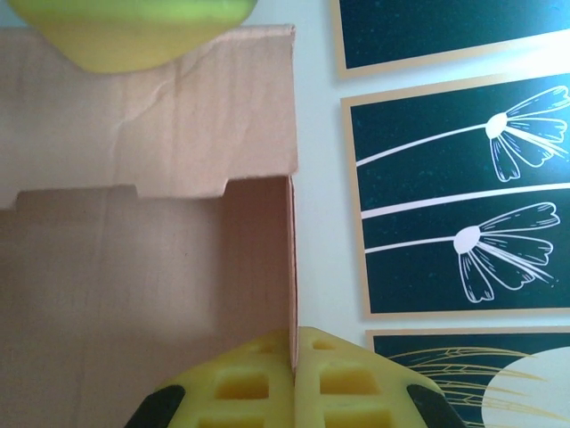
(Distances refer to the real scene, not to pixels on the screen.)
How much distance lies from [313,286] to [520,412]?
39.7 centimetres

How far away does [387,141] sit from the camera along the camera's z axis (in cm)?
43.7

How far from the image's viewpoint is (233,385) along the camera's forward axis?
0.07 metres

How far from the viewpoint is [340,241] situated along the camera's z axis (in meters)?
0.50

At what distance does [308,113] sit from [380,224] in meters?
0.18

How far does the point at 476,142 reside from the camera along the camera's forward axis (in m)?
0.42

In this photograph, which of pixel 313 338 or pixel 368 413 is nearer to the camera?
pixel 368 413

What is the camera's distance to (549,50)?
0.37 m

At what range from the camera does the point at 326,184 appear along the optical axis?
47.1 cm

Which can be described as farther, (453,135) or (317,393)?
(453,135)

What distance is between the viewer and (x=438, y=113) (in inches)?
16.33

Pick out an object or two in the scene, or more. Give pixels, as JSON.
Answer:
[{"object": "paper box", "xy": [134, 267]}]

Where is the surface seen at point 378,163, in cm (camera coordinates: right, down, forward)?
(12.0, -6.9, 44.9)

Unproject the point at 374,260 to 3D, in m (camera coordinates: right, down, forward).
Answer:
(0.128, 0.061, 0.503)

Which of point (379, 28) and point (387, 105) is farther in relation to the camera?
point (387, 105)

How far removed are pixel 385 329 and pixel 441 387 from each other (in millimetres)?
146

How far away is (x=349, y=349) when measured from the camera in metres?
0.08

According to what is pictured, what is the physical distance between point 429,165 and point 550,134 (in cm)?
13.5
